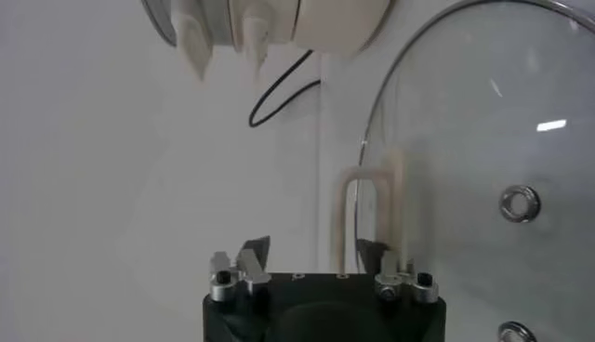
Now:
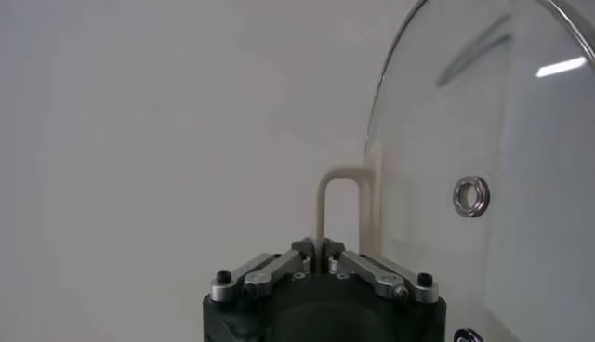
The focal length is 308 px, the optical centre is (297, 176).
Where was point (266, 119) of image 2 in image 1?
[67, 144]
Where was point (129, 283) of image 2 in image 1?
out of view
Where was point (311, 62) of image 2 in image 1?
[117, 87]
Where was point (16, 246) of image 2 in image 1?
out of view
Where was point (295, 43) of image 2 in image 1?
[98, 67]
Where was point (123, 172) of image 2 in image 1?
out of view
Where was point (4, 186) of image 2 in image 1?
out of view
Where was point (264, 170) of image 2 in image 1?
[66, 198]
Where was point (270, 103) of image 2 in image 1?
[71, 128]
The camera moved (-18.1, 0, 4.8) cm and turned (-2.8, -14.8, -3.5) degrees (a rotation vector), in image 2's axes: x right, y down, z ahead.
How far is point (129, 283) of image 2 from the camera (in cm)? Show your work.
Match in image 1: out of view, so can't triangulate
Depth ≈ 52.5 cm
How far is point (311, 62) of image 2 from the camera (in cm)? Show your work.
Match in image 1: (117, 87)
Lens distortion: small
Corrected for the turn = (117, 87) rotated by (2.8, 14.8, 3.5) degrees = (215, 73)
Shift in x = 215 - 311 = -96 px
Pixels from centre = 215 - 297 = -82 px
Depth = (focal length * move right - pixels from centre * move ahead) / shift = (308 * (-18.1) - (-82) * 4.8) / (-96) = (-5574.8 - (-393.6)) / (-96) = -5181.2 / (-96) = 54.0 cm
